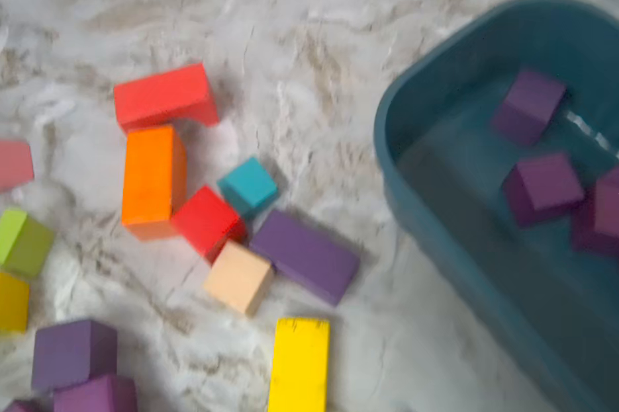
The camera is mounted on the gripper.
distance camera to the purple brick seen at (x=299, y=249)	260 mm
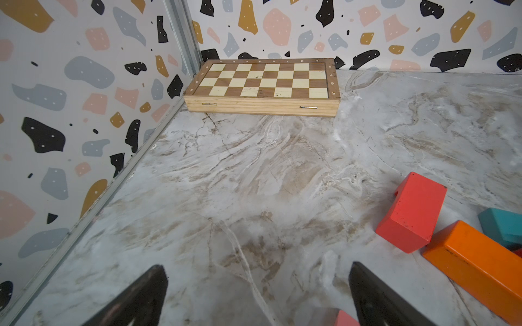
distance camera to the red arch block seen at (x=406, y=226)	143 mm
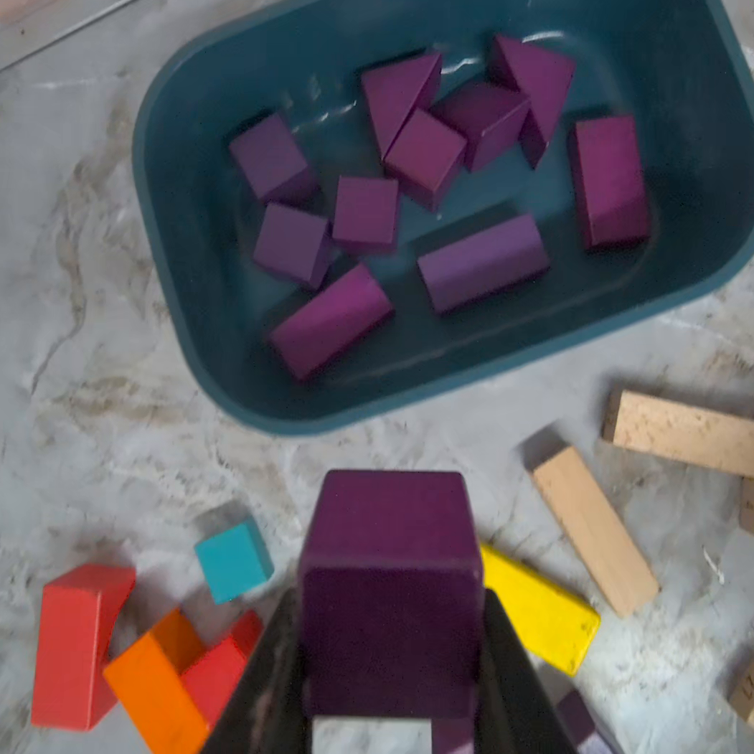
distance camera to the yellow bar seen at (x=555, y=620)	224 mm
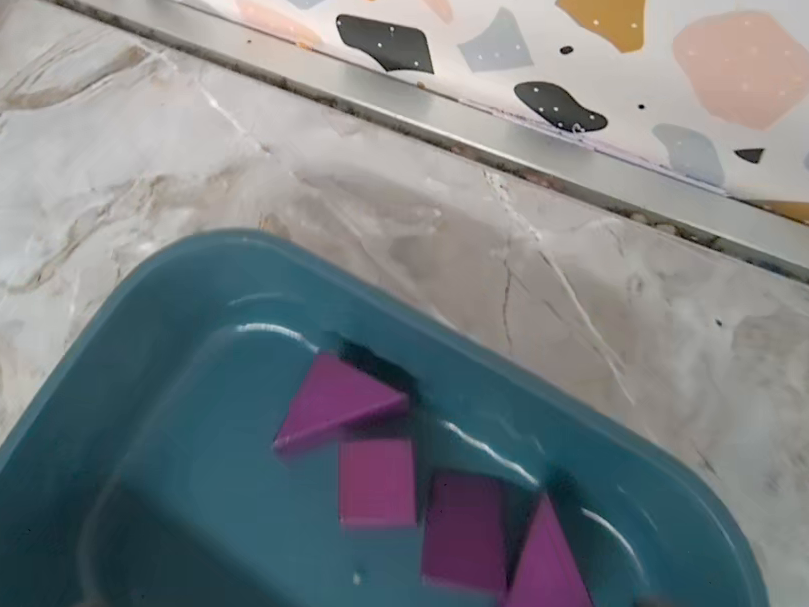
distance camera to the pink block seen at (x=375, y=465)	256 mm
